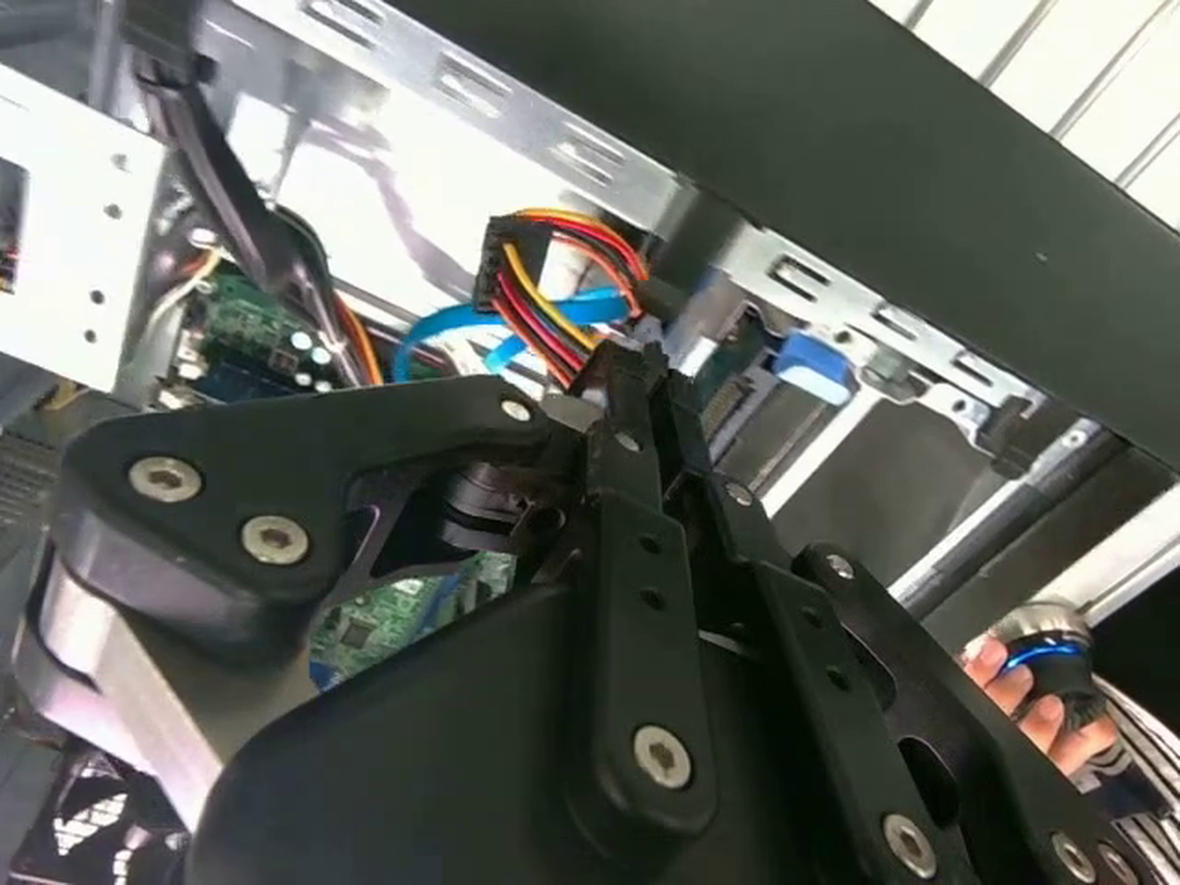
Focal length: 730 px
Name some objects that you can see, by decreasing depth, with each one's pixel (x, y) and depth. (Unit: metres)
- green circuit board: [358, 635], 0.426 m
- green circuit board: [242, 318], 0.312 m
- blue plastic latch: [804, 362], 0.160 m

